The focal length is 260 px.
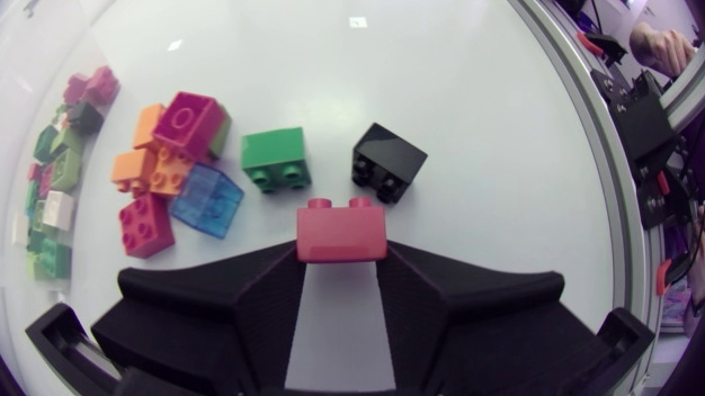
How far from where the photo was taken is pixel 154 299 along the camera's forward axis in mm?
34

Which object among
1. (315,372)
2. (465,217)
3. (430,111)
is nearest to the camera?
(315,372)

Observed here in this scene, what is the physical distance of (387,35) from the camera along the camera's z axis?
7.36 inches

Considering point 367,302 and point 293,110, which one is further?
point 293,110

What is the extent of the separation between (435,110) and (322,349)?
0.163 m

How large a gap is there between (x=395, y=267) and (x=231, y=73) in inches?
7.39

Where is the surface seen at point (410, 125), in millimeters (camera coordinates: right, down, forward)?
(38, -47, 158)

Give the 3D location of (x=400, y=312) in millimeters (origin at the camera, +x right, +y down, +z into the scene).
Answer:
(14, 33, 68)

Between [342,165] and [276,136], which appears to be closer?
[276,136]

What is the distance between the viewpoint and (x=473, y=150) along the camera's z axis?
154mm

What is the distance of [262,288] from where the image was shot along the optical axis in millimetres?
53

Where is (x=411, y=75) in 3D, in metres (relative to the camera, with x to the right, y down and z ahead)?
(0.045, -0.090, 0.172)

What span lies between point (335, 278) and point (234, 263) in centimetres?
7.6

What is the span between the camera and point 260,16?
0.644 ft

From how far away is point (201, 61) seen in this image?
6.94 inches

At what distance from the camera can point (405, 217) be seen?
140 millimetres

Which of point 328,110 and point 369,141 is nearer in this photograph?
point 369,141

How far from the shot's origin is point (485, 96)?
16.9 centimetres

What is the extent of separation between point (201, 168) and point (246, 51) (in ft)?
0.427

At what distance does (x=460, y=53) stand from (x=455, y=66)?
22mm

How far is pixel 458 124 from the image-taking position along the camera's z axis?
0.160 m

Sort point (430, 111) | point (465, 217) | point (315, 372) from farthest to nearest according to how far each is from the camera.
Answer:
point (430, 111) > point (465, 217) > point (315, 372)

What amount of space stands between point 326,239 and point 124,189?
5.30 inches
